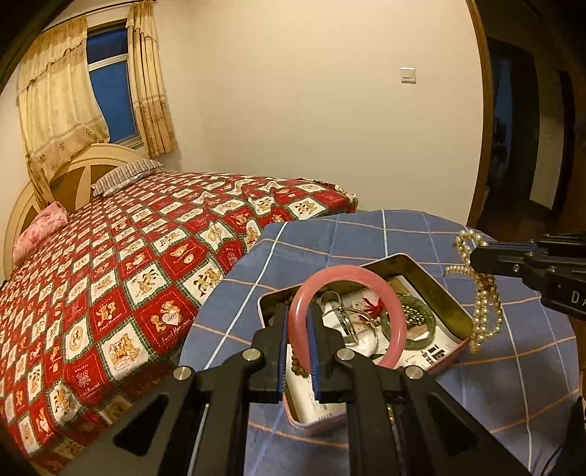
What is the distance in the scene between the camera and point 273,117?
1.490 metres

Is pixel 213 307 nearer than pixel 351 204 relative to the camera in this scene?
Yes

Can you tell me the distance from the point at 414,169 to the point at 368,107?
456 millimetres

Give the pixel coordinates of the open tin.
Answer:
[444, 289]

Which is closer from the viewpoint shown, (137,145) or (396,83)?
(396,83)

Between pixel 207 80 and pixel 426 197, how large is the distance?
7.139 feet

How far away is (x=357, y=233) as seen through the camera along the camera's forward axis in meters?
0.391

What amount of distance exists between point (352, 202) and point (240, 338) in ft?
1.624

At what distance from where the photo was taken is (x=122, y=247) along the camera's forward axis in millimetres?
478

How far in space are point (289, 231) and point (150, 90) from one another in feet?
7.056

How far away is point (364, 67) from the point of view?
932 millimetres

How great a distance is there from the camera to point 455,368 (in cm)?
17.2

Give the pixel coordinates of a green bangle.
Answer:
(414,318)

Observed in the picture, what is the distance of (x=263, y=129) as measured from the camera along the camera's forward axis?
1.613 metres

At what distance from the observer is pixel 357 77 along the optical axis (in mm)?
999

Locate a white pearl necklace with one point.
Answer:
(483, 311)

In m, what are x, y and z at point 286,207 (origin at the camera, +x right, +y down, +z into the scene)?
(-0.021, -0.105, 0.519)

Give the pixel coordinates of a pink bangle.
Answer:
(388,289)

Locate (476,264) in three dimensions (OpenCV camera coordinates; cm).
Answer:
(12.3, 0.8, 11.6)

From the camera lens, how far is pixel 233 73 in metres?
1.420

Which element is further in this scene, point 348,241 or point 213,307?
point 348,241
